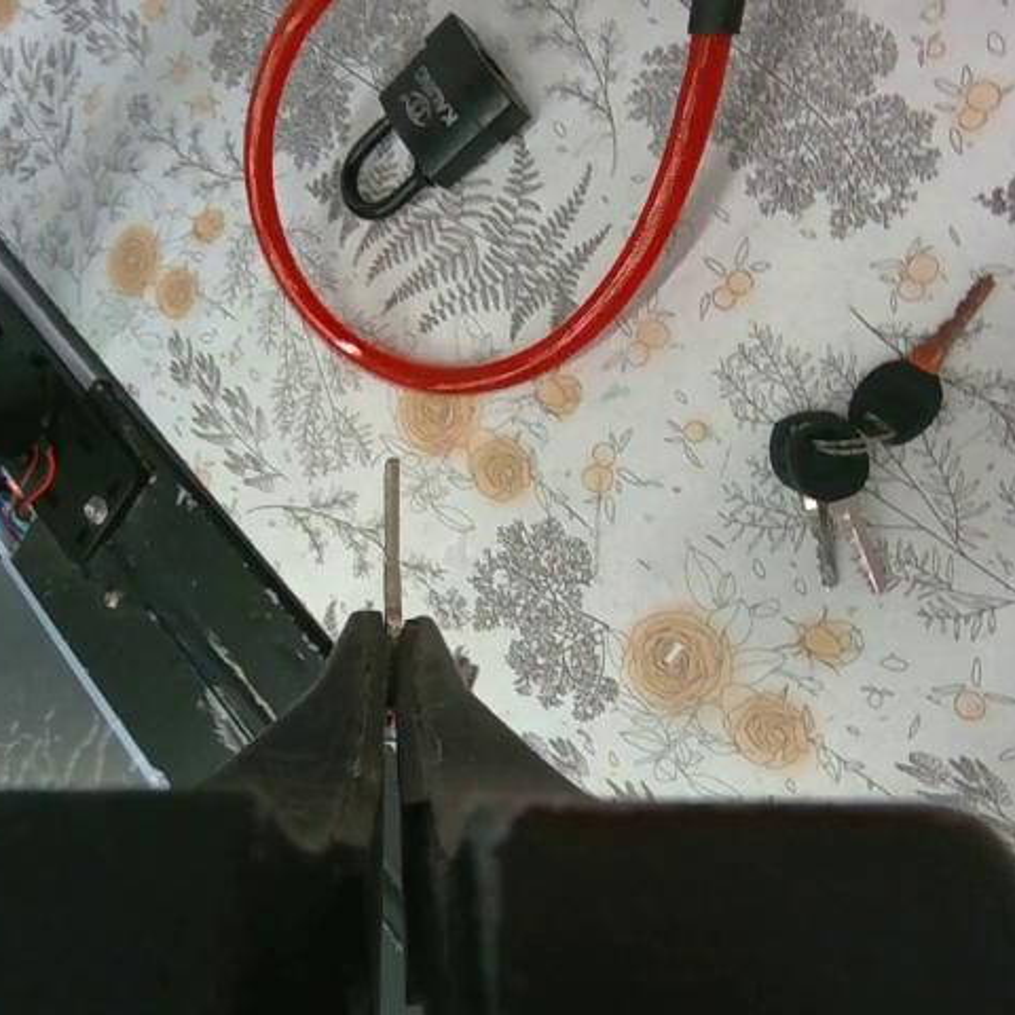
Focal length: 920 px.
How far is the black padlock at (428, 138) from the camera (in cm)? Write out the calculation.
Actual span ~ 5.3 cm
Edges: (382, 92), (465, 174)
Span in the image = sqrt((465 - 382)**2 + (174 - 92)**2) = 117 px
Distance = focal length * actual span / span in the image = 920 * 5.3 / 117 = 41.7 cm
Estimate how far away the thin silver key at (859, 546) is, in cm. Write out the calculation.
Actual span ~ 3.4 cm
Edges: (841, 502), (878, 592)
Span in the image = sqrt((878 - 841)**2 + (592 - 502)**2) = 97 px
Distance = focal length * actual span / span in the image = 920 * 3.4 / 97 = 32.2 cm
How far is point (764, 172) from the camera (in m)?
0.343
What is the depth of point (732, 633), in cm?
34.1
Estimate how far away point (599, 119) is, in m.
0.376
